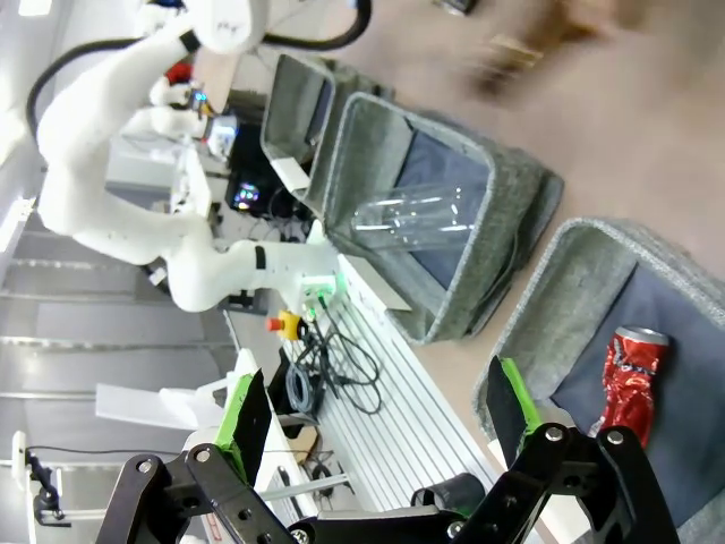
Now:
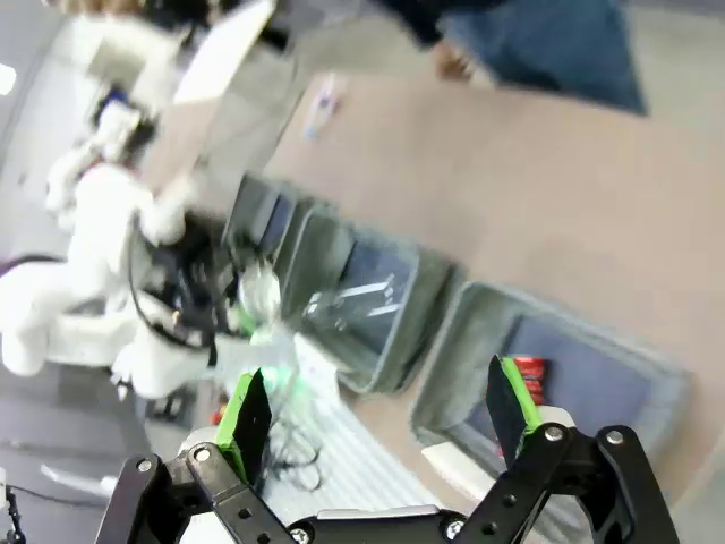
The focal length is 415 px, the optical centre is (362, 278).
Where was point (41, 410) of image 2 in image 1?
[114, 313]
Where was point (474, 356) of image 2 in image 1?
[570, 314]
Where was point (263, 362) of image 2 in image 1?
[319, 268]
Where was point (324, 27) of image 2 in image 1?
out of view
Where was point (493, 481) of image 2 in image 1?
hidden
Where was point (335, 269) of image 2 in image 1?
[390, 170]
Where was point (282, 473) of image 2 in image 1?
[341, 389]
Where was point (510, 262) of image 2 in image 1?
[625, 180]
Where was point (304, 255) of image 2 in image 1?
[349, 153]
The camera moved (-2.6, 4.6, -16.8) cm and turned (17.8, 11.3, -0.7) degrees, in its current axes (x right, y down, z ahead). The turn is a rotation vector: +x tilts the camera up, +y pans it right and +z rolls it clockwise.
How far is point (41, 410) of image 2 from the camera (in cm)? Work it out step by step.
In image 1: (114, 313)
Lens distortion: too large to triangulate
Estimated depth ≈ 269.8 cm
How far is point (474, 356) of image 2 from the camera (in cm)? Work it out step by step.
In image 1: (570, 314)
Lens distortion: too large to triangulate
Estimated depth ≈ 52.6 cm
